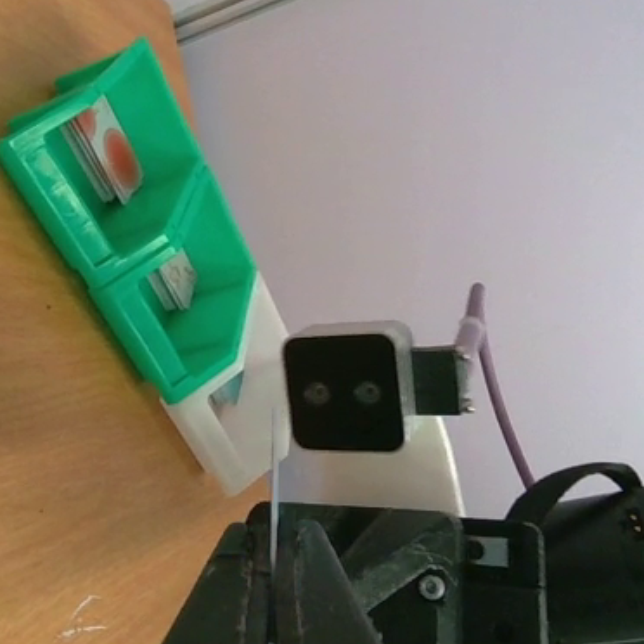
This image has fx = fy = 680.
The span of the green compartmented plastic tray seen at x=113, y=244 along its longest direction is eleven inches.
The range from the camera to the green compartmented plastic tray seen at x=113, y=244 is twenty inches.
